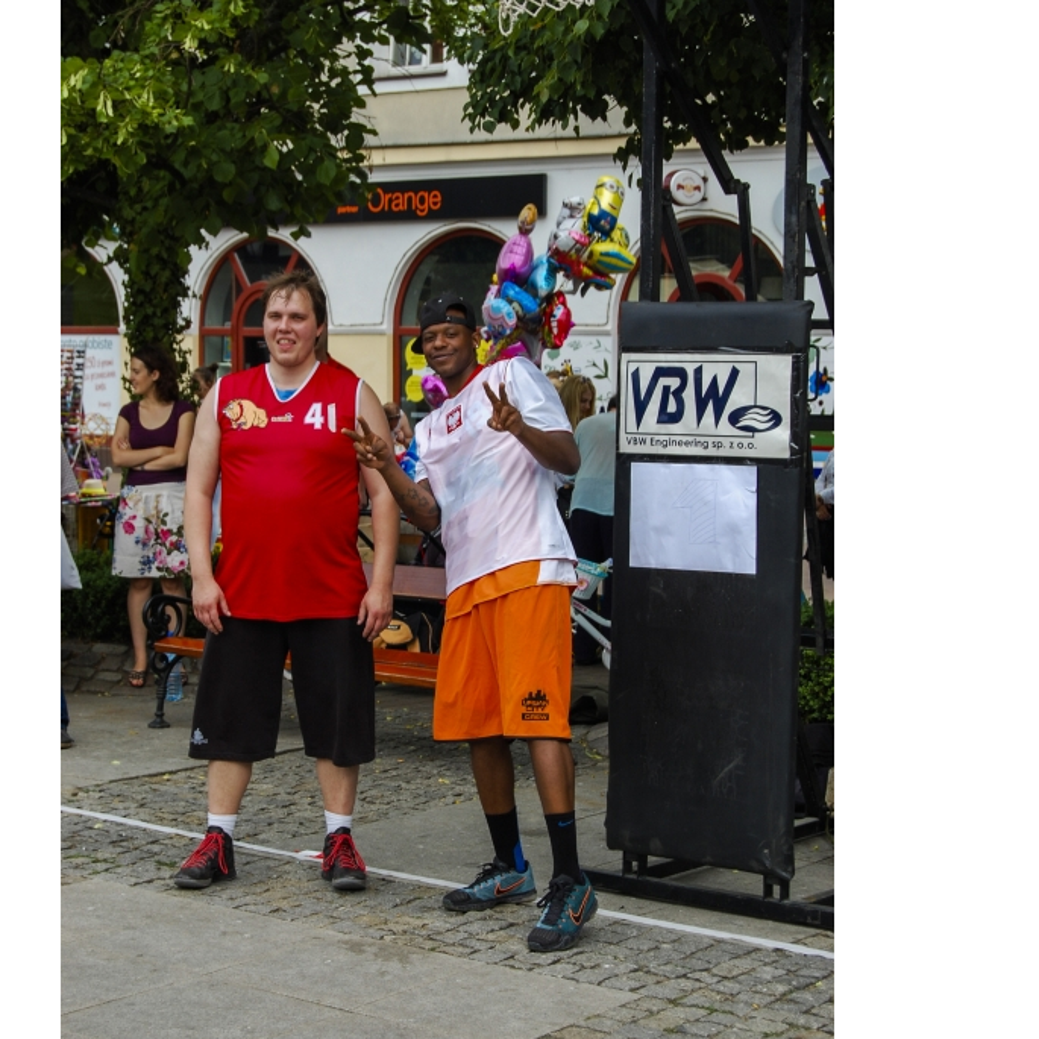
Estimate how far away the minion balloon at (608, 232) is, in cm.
570.7
